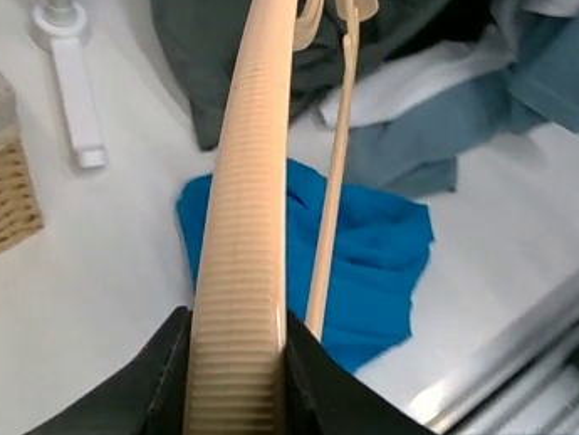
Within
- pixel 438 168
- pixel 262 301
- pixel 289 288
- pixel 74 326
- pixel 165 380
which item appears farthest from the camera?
pixel 438 168

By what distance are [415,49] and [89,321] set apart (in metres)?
0.44

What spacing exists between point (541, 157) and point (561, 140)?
41mm

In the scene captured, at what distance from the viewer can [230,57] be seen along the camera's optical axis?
0.68 metres

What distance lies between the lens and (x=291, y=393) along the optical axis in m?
0.10

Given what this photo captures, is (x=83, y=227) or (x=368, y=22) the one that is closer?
(x=83, y=227)

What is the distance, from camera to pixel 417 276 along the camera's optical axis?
559 mm

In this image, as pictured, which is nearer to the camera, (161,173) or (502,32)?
(161,173)

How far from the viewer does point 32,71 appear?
0.65 metres

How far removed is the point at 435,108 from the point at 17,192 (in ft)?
1.39

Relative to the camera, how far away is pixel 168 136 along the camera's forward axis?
0.65m

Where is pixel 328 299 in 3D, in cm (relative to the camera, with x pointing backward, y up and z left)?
(-50.4, -6.4, -2.9)

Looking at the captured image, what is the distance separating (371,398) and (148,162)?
22.17 inches

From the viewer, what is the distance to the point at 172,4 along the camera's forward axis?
66.1cm

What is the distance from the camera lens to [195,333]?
0.397ft

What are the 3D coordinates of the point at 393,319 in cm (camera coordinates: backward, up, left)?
(-52.9, -8.3, -8.3)

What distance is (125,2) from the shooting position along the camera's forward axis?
2.379ft
